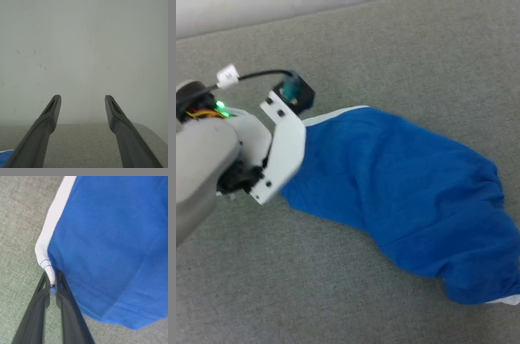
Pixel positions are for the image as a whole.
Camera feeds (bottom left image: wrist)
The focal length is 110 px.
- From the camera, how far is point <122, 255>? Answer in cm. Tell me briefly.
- Roughly 11.2 centimetres.
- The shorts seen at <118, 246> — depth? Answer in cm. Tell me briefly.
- 10.9 centimetres or so.
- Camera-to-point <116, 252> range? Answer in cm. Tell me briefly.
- It's about 11.0 centimetres away.
